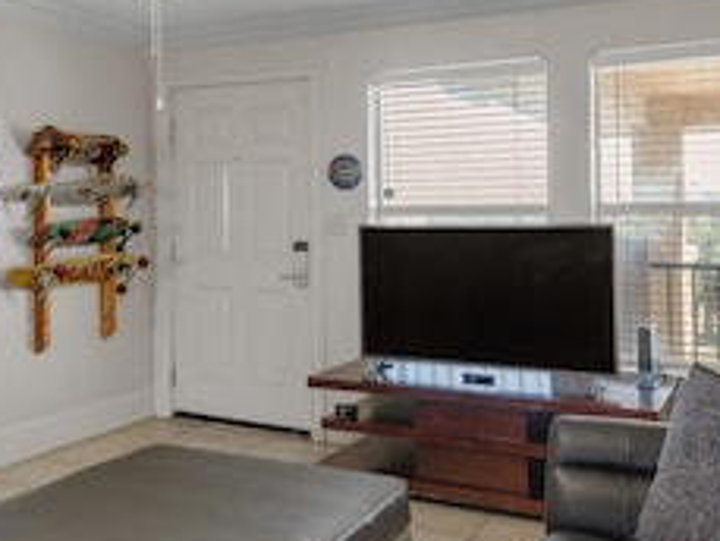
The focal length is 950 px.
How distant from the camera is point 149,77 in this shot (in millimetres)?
5926

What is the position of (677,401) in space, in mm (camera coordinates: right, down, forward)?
(772, 325, 2791)

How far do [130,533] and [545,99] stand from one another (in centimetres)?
348

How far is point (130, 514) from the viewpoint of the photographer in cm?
262

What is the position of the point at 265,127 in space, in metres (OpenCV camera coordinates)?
(-0.58, -0.86, 5.69)

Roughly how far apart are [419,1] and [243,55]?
3.60 feet

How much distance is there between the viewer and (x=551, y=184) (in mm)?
5208

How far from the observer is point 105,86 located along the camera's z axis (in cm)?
549

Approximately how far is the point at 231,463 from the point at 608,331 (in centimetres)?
217

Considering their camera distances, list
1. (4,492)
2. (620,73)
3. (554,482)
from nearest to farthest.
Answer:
(554,482) < (4,492) < (620,73)

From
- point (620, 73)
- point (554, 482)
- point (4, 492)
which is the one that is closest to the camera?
point (554, 482)

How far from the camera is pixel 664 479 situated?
8.74 ft

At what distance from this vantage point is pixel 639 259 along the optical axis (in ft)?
16.9

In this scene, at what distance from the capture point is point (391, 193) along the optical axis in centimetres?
554

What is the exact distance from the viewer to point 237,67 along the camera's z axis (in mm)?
5709

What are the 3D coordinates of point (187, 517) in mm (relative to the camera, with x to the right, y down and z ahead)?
(-482, 675, 2626)

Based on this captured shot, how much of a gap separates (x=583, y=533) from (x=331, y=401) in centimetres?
290

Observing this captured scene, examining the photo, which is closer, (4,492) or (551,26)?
(4,492)

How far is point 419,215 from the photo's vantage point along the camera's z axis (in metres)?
5.51

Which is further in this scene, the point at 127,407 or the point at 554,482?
the point at 127,407

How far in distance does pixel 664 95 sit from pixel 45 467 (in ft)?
11.7

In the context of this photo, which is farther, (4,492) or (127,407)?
(127,407)

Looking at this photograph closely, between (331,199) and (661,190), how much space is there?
1.64m
